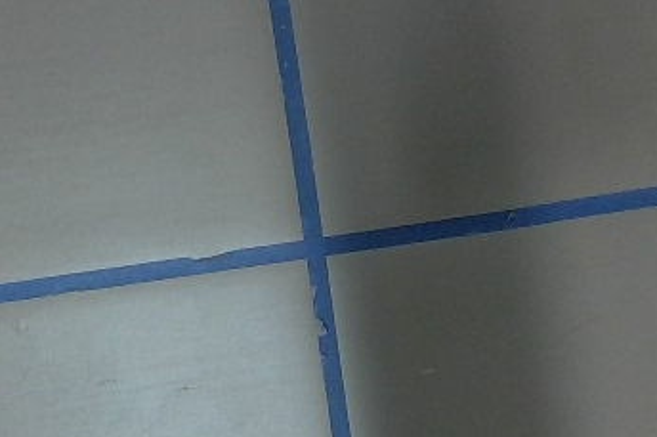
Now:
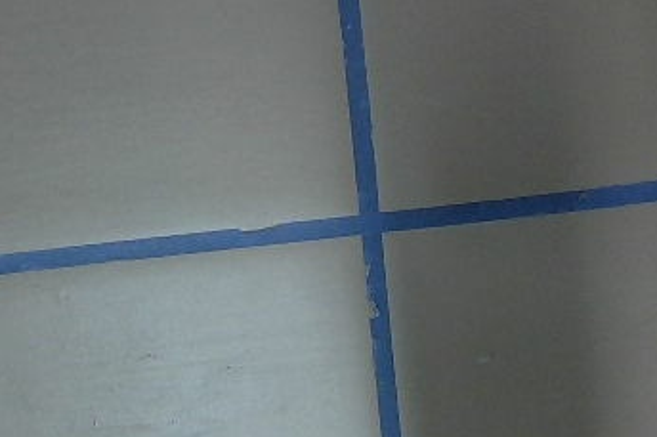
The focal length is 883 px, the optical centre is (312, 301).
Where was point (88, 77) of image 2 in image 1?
[39, 118]
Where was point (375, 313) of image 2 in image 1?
[323, 332]
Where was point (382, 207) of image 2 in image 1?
[325, 231]
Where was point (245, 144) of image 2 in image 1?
[192, 176]
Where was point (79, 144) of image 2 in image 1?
[32, 182]
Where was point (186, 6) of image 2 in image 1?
[130, 48]
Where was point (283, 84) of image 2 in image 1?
[226, 120]
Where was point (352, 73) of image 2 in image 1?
[291, 107]
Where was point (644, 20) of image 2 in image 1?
[561, 50]
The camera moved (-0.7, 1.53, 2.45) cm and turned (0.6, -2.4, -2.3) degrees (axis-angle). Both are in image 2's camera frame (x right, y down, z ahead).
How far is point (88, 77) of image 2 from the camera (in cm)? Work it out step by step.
Match in image 1: (39, 118)
Lens distortion: small
With the camera's turn undone = (39, 118) rotated by (-0.6, 2.4, 2.3) degrees = (87, 120)
Parallax in y = 120 - 77 = 43 px
Pixels from centre = 120 - 301 = -181 px
Depth = (focal length · move down - pixels from centre · move ahead) / parallax = (883 · 1.53 - (-181) · 2.45) / 43 = (1350.99 - (-443.45)) / 43 = 1794.44 / 43 = 41.7 cm
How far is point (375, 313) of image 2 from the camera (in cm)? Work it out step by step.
Match in image 1: (323, 332)
Lens distortion: small
With the camera's turn undone = (323, 332) rotated by (-0.6, 2.4, 2.3) degrees = (359, 342)
Parallax in y = 342 - 313 = 29 px
Pixels from centre = 342 - 301 = 41 px
Depth = (focal length · move down - pixels from centre · move ahead) / parallax = (883 · 1.53 - 41 · 2.45) / 29 = (1350.99 - 100.45) / 29 = 1250.54 / 29 = 43.1 cm
